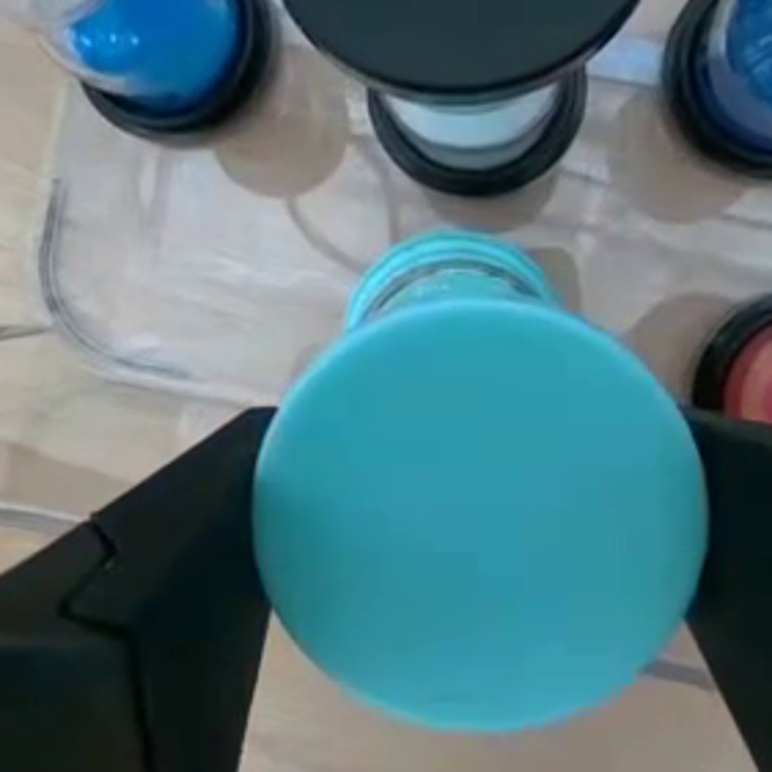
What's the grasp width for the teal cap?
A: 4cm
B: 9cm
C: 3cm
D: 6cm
A
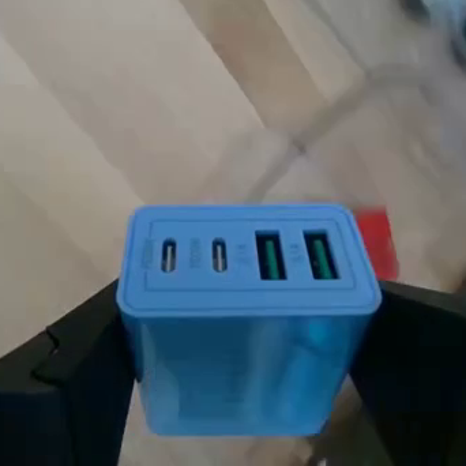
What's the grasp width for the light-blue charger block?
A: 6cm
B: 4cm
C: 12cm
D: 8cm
B
